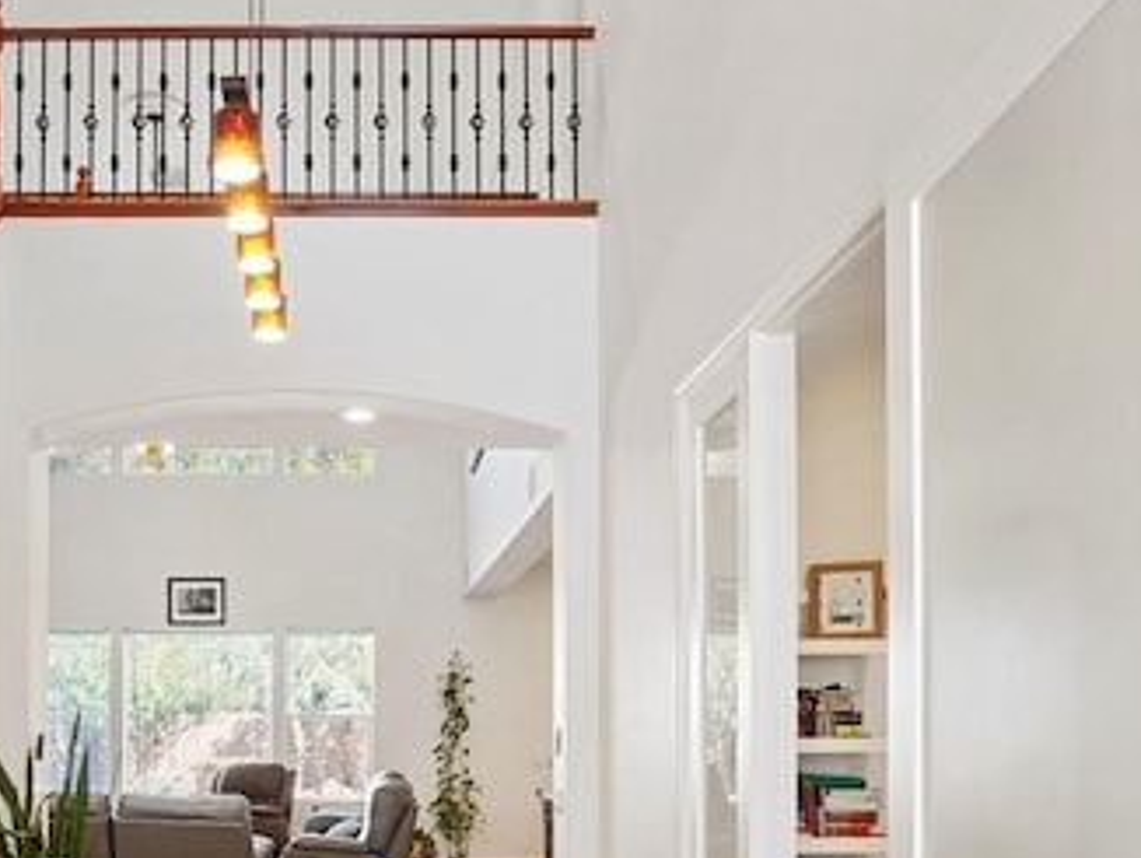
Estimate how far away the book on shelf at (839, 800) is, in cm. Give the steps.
Edges: (798, 804), (880, 804)
Real span ≈ 27.8 cm
Apparent span = 880 - 798 = 82 px
Focal length ≈ 1580 px
Distance = focal length · real span / apparent span = 1580 · 27.8 / 82 = 535.7 cm
